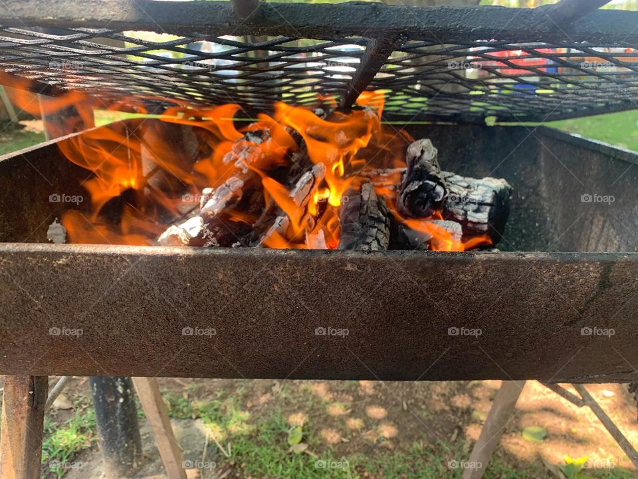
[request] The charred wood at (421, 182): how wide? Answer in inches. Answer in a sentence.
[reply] Edge to edge, the charred wood at (421, 182) spans 2.0 inches.
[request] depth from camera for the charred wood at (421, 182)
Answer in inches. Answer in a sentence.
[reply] From the viewpoint of this photo, the charred wood at (421, 182) is 26.6 inches away.
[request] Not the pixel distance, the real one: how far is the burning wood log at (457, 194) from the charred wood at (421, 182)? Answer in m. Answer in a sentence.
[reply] Between the burning wood log at (457, 194) and the charred wood at (421, 182), the distance is 0.069 metres.
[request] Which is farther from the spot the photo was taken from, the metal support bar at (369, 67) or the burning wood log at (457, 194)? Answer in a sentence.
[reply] Of the metal support bar at (369, 67) and the burning wood log at (457, 194), the more distant from the viewpoint is the burning wood log.
